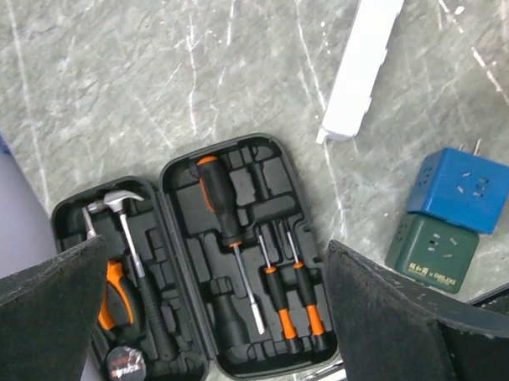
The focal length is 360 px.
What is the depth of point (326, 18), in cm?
37.5
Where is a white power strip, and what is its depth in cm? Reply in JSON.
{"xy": [346, 121], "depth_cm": 30.5}
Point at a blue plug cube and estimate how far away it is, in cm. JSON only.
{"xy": [463, 183], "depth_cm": 30.2}
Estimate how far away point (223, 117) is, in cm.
40.9
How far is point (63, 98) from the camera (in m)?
0.46
